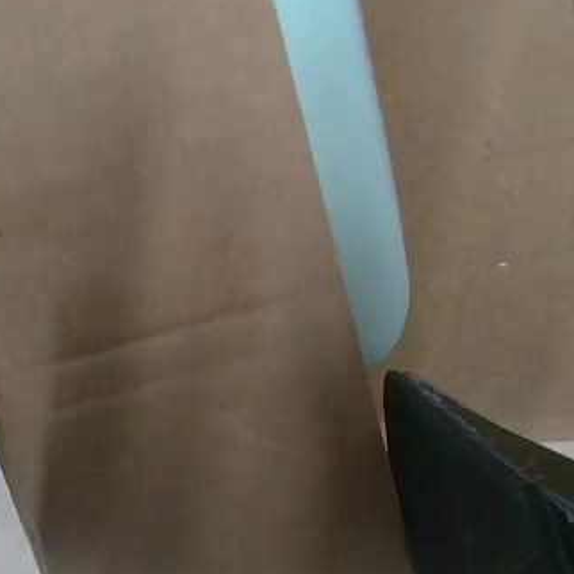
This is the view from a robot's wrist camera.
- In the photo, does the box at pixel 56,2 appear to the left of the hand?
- yes
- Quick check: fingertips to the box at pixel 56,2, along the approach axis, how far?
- 0.021 m
